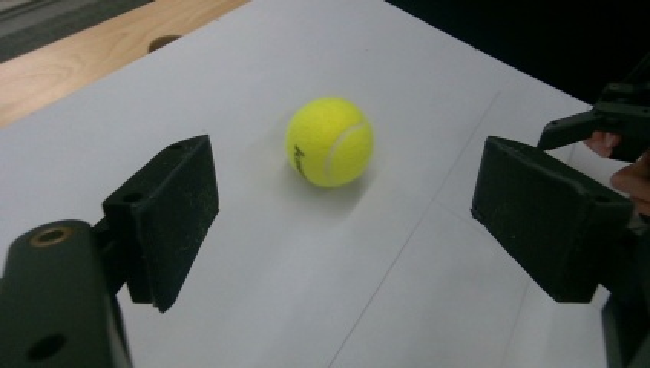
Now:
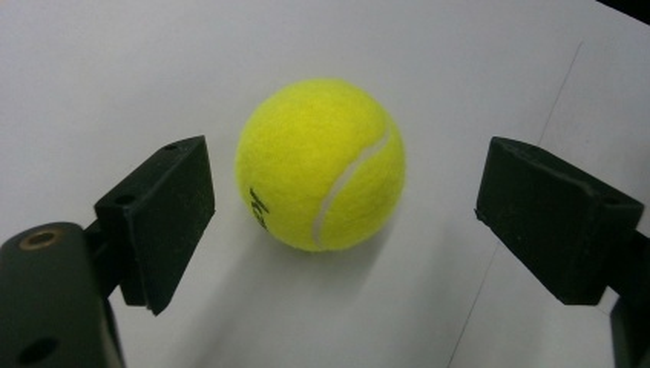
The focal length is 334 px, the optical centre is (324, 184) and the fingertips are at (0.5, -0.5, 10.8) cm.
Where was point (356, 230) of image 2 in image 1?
[348, 167]
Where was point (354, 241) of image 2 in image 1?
[347, 177]
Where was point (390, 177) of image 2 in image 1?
[364, 141]
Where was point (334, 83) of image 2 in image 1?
[338, 98]
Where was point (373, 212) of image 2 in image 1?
[357, 157]
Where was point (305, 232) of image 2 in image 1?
[322, 166]
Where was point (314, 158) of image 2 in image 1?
[327, 128]
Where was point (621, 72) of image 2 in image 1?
[524, 111]
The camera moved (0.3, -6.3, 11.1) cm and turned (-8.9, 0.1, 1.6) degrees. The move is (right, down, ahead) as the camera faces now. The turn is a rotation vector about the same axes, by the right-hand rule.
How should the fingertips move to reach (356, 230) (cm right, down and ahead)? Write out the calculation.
In image 1: (348, 167)
Lens distortion: small
Without the rotation = (348, 167) rotated by (8.9, -0.1, -1.6) degrees = (347, 113)
Shift in y = 113 - 230 = -117 px
Pixels from centre = 113 - 184 = -71 px
Depth = (focal length · move down - pixels from centre · move ahead) / shift = (334 · (-6.3) - (-71) · 11.1) / (-117) = (-2104.2 - (-788.1)) / (-117) = -1316.1 / (-117) = 11.2 cm
Right of the camera = (x - centre x) · depth / focal length = (356 - 324) · 11.2 / 334 = 1.1 cm
Down from the camera = (y - centre y) · depth / focal length = (230 - 184) · 11.2 / 334 = 1.5 cm
Offset = (right, down, depth) - fingertips = (1.1, 1.5, 11.2) - (0.5, -0.5, 10.8) = (0.6, 2.0, 0.4) cm
Would closing now pinch that exact spot? no
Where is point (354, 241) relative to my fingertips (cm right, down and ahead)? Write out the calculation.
In image 1: (347, 177)
Lens distortion: small
Without the rotation = (347, 177) rotated by (8.9, -0.1, -1.6) degrees = (346, 124)
Shift in y = 124 - 241 = -117 px
Pixels from centre = 124 - 184 = -60 px
Depth = (focal length · move down - pixels from centre · move ahead) / shift = (334 · (-6.3) - (-60) · 11.1) / (-117) = (-2104.2 - (-666)) / (-117) = -1438.2 / (-117) = 12.3 cm
Right of the camera = (x - centre x) · depth / focal length = (354 - 324) · 12.3 / 334 = 1.1 cm
Down from the camera = (y - centre y) · depth / focal length = (241 - 184) · 12.3 / 334 = 2.1 cm
Offset = (right, down, depth) - fingertips = (1.1, 2.1, 12.3) - (0.5, -0.5, 10.8) = (0.6, 2.6, 1.5) cm
Would closing now pinch that exact spot? no
